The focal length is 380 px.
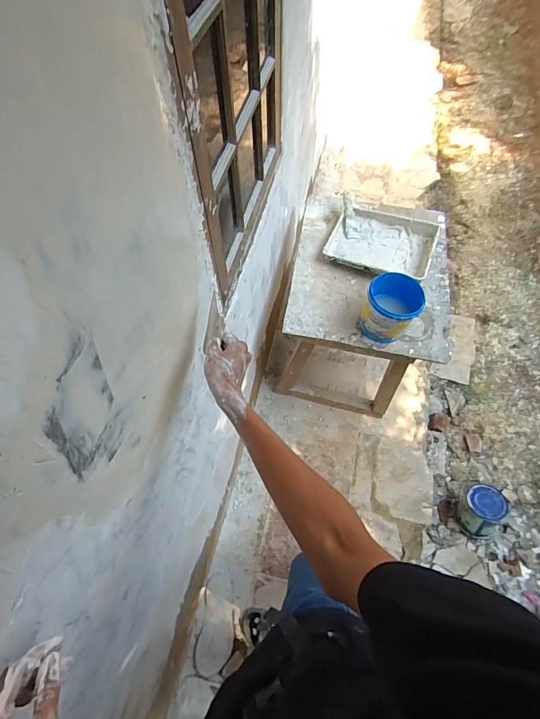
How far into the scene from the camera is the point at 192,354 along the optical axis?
0.751 meters

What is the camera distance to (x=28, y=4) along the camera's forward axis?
263 mm

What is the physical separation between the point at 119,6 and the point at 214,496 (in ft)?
3.785

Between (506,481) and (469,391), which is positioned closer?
(506,481)

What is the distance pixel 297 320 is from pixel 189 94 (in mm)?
778

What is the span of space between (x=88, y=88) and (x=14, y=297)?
0.194 meters

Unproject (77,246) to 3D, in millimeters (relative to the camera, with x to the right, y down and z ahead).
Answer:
(-183, -107, 363)

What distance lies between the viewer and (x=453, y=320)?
2.060 metres

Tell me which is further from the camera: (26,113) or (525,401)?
(525,401)

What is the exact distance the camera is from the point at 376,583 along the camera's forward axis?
316mm

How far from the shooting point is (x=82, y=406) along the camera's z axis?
0.423 metres

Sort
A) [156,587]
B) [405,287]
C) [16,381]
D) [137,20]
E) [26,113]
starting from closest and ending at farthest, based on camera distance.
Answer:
[26,113] → [16,381] → [137,20] → [156,587] → [405,287]

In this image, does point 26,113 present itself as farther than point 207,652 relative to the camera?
No

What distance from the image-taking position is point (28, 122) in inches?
11.04

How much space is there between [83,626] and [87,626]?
1.3 centimetres

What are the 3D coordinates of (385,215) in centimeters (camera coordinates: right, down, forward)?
(43.5, -54.5, 145.0)

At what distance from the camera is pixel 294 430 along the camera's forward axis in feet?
5.312

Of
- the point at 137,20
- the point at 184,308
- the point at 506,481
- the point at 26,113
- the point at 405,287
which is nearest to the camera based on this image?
the point at 26,113

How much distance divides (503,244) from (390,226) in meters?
1.401

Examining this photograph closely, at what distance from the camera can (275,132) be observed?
1118 mm

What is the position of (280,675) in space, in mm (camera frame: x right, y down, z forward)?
(12, 358, 433)

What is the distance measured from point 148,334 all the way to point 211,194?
31.8 cm

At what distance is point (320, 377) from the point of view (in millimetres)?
1712
